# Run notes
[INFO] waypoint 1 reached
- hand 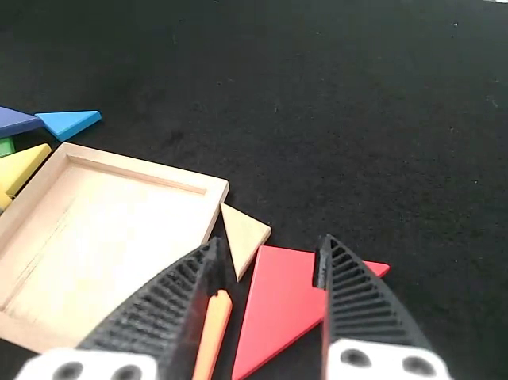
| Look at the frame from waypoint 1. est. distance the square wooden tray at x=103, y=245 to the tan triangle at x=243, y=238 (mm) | 76 |
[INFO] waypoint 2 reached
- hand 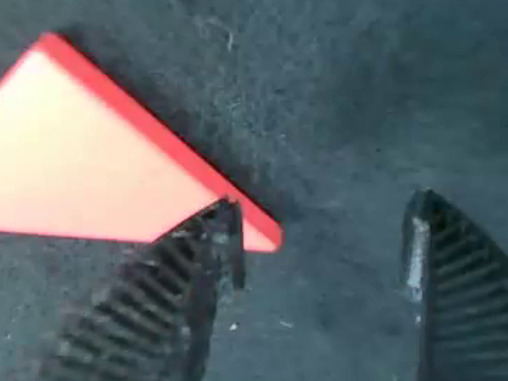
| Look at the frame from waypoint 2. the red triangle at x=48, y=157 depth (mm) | 144 |
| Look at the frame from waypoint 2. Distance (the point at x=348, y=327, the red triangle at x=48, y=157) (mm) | 87 |
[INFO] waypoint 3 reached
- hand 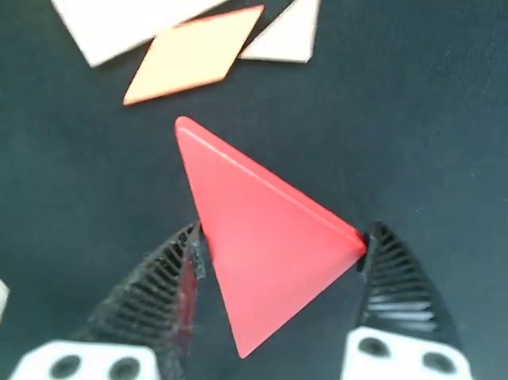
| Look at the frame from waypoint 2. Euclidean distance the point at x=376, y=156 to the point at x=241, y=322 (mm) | 62 |
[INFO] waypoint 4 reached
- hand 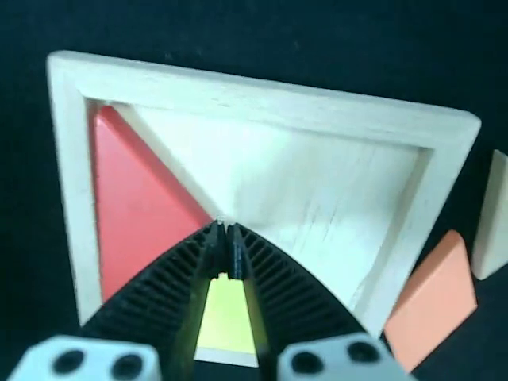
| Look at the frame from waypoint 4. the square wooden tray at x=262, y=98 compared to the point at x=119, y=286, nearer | square wooden tray at x=262, y=98 |
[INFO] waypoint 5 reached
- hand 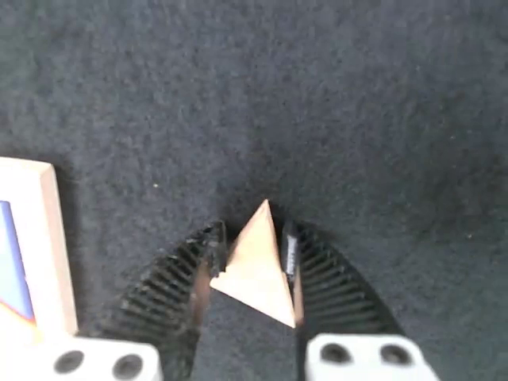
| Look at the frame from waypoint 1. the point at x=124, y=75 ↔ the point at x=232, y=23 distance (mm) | 102 |
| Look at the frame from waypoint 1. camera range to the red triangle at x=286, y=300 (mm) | 171 |
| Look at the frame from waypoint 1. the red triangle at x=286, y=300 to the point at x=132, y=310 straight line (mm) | 96 |
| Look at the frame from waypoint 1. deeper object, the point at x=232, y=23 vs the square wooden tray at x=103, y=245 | point at x=232, y=23 |
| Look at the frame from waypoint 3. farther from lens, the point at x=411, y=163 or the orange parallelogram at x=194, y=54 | point at x=411, y=163 |
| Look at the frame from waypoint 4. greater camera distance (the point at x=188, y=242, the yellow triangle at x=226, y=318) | yellow triangle at x=226, y=318 |
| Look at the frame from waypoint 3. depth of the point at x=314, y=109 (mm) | 205 |
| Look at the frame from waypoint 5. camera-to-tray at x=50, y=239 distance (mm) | 114 |
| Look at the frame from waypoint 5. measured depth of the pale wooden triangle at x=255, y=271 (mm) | 118 |
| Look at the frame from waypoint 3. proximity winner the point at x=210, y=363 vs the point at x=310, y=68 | point at x=310, y=68 |
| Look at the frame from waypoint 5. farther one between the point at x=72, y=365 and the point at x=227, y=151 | point at x=227, y=151 |
